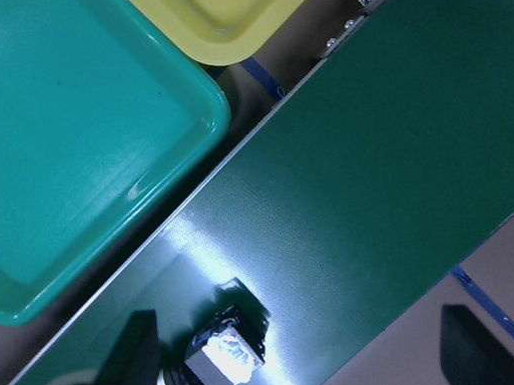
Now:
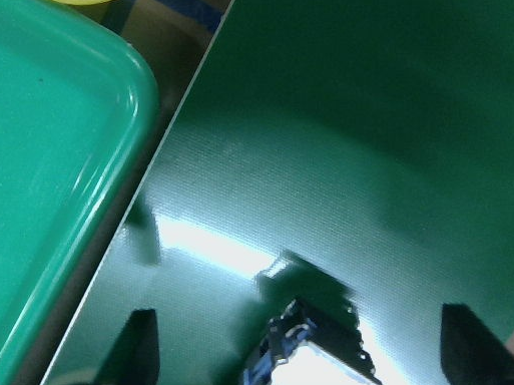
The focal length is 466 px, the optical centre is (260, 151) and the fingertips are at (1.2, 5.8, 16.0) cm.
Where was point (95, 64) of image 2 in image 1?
[197, 93]
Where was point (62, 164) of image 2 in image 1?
[156, 147]
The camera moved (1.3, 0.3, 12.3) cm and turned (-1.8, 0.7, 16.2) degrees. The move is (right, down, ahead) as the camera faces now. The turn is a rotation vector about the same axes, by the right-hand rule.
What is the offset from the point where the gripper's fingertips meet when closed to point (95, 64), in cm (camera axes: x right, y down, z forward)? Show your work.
In image 1: (197, 93)
Lens distortion: small
Corrected for the turn = (197, 93) rotated by (1.8, -0.7, -16.2) degrees = (175, 99)
Shift in x = 175 − 95 = 80 px
Pixels from centre = 175 − 260 = -85 px
Depth = (focal length × move right − pixels from centre × move ahead) / shift = (466 × 1.3 − (-85) × 12.3) / 80 = (605.8 − (-1045.5)) / 80 = 1651.3 / 80 = 20.6 cm
Right of the camera = (x − centre x) × depth / focal length = (95 − 260) × 20.6 / 466 = -7.3 cm
Down from the camera = (y − centre y) × depth / focal length = (64 − 151) × 20.6 / 466 = -3.8 cm
Offset = (right, down, depth) − fingertips = (-7.3, -3.8, 20.6) − (1.2, 5.8, 16.0) = (-8.5, -9.6, 4.6) cm
Would closing now pinch that exact spot? no
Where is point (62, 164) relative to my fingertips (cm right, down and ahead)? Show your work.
In image 1: (156, 147)
Lens distortion: small
Corrected for the turn = (156, 147) rotated by (1.8, -0.7, -16.2) degrees = (151, 163)
Shift in x = 151 − 62 = 89 px
Pixels from centre = 151 − 260 = -109 px
Depth = (focal length × move right − pixels from centre × move ahead) / shift = (466 × 1.3 − (-109) × 12.3) / 89 = (605.8 − (-1340.7)) / 89 = 1946.5 / 89 = 21.9 cm
Right of the camera = (x − centre x) × depth / focal length = (62 − 260) × 21.9 / 466 = -9.3 cm
Down from the camera = (y − centre y) × depth / focal length = (164 − 151) × 21.9 / 466 = 0.6 cm
Offset = (right, down, depth) − fingertips = (-9.3, 0.6, 21.9) − (1.2, 5.8, 16.0) = (-10.5, -5.2, 5.9) cm
Would closing now pinch that exact spot? no
